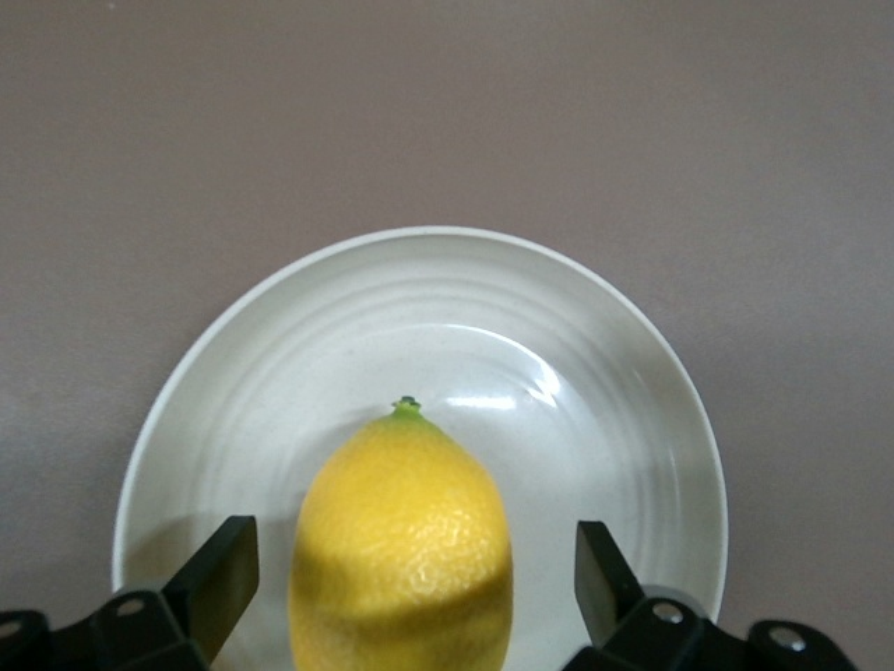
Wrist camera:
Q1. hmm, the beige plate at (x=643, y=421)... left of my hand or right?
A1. Right.

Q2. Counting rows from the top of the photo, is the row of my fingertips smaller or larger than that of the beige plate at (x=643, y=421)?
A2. Larger.

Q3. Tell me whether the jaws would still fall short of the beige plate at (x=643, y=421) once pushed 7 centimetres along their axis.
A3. Nope.

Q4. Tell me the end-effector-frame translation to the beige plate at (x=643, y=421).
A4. Right by 8.1 centimetres, then up by 3.0 centimetres, then forward by 3.7 centimetres.

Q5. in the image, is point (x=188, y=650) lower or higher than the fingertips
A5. Lower.

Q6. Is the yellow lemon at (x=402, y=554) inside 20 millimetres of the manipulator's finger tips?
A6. Nope.

